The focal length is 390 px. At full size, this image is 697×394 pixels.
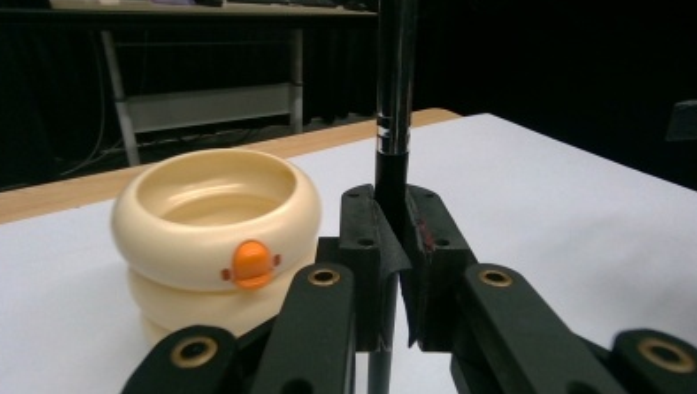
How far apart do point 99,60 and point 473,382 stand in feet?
5.410

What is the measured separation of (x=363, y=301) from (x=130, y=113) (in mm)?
1694

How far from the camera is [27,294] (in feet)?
0.816

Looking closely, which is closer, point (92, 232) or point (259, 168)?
point (259, 168)

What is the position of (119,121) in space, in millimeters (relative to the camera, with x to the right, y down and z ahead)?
(-869, -288, 1450)

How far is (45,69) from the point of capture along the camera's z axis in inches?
50.76

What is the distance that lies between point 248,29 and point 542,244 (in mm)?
1005

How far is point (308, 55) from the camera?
2.047m

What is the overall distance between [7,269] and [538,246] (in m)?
0.414

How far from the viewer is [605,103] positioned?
3.527ft

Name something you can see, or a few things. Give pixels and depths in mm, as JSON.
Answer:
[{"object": "stick", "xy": [397, 68], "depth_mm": 75}, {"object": "cup", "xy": [216, 234], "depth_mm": 164}]

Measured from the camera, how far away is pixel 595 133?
3.680 feet

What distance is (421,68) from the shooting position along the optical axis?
147.2 cm

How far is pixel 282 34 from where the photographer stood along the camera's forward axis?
1.712m

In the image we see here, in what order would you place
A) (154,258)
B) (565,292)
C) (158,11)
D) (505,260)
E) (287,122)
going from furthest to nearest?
(287,122)
(158,11)
(505,260)
(565,292)
(154,258)

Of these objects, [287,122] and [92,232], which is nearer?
[92,232]

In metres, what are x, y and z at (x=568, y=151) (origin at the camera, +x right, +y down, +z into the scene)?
(0.315, -0.066, 0.546)

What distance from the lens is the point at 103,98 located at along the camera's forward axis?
141.7cm
